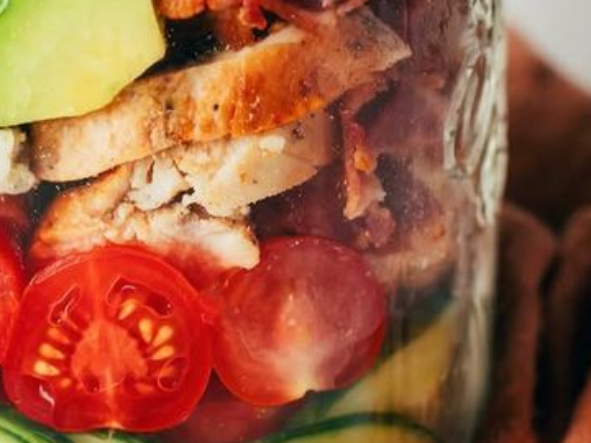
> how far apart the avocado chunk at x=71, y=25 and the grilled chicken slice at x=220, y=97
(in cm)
2.1
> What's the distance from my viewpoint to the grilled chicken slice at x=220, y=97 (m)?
0.387
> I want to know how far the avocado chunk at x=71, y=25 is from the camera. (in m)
0.381
